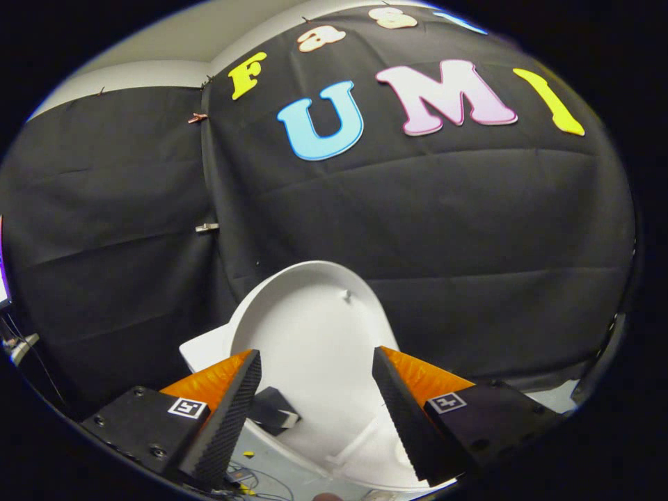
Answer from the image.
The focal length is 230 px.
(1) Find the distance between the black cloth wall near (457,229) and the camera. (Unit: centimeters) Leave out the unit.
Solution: 54.2
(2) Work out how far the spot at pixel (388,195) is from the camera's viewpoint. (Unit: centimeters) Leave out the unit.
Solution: 62.0
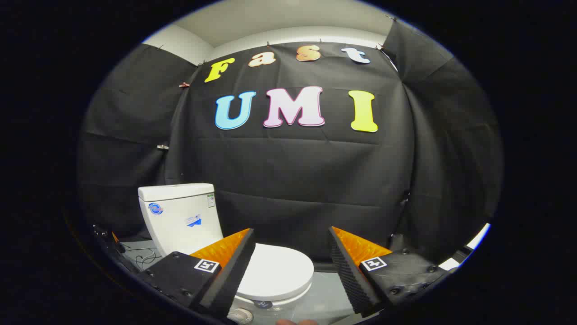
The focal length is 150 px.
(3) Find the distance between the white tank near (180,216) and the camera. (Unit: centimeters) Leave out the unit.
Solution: 39.3
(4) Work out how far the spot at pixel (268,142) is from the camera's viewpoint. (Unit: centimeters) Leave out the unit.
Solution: 84.6
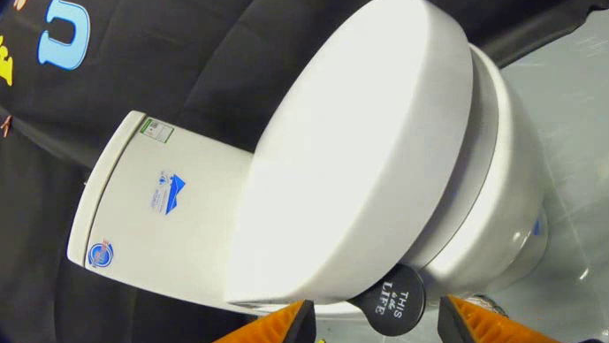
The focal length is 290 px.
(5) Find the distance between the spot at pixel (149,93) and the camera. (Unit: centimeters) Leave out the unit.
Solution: 77.3
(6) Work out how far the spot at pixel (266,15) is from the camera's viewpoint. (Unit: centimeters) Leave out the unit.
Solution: 56.7
